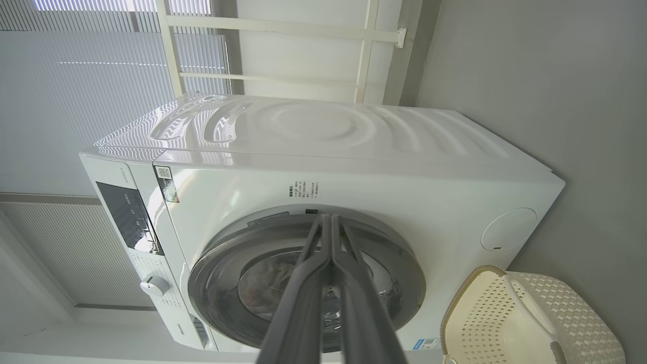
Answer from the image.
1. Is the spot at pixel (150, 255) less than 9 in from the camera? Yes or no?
no
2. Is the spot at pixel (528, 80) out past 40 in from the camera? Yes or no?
no
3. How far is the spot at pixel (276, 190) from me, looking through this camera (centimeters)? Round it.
approx. 36 cm
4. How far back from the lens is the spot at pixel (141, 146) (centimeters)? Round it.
approx. 37 cm
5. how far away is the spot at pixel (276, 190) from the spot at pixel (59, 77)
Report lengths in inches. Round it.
approx. 58 in
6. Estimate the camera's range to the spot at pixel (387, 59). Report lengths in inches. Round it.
approx. 44 in
